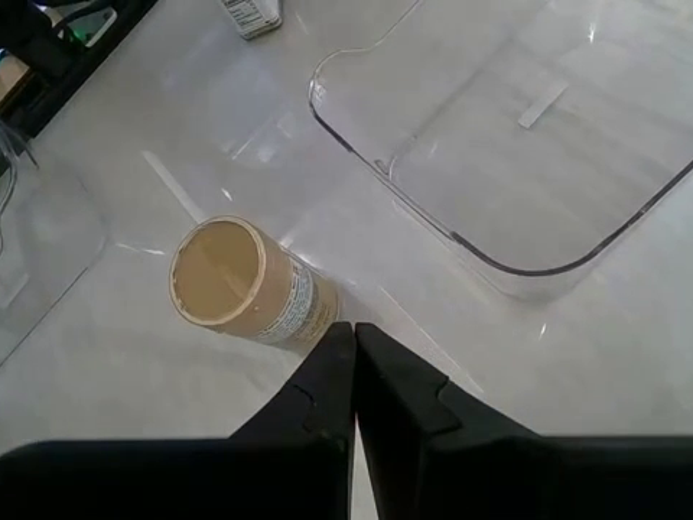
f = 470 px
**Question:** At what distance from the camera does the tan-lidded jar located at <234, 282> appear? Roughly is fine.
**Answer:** 9 inches

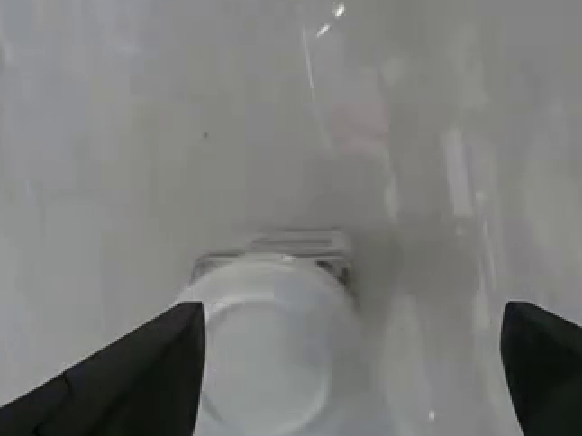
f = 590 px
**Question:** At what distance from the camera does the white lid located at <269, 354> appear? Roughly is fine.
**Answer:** 5 inches

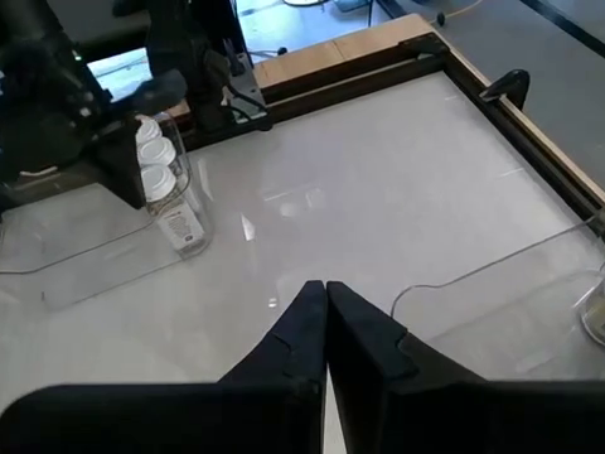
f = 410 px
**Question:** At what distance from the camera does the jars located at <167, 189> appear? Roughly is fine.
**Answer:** 17 inches

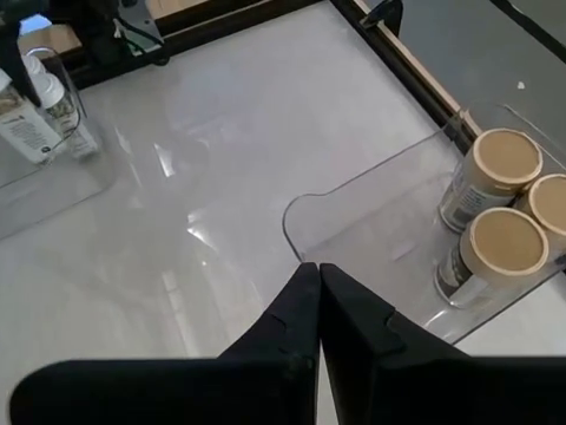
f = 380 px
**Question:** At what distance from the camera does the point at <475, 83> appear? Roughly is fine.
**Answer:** 66 inches

